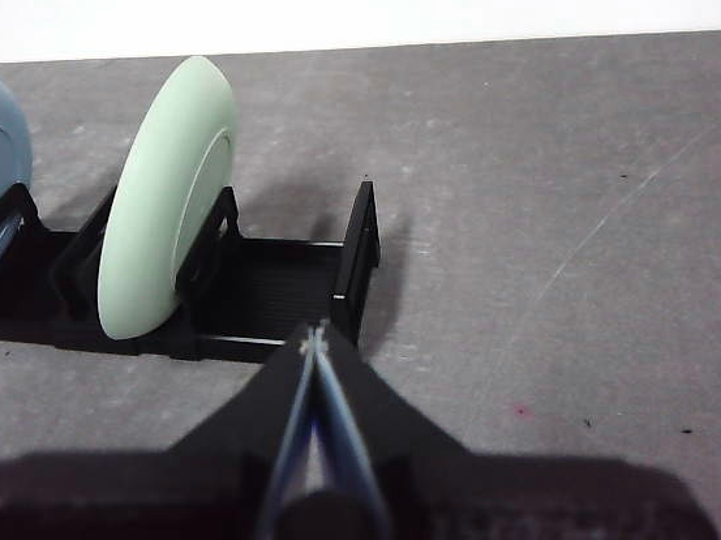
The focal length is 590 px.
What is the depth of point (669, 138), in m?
0.54
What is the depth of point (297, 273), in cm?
47.0
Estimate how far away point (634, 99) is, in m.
0.60
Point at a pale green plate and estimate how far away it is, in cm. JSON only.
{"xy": [179, 165], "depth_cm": 32.6}
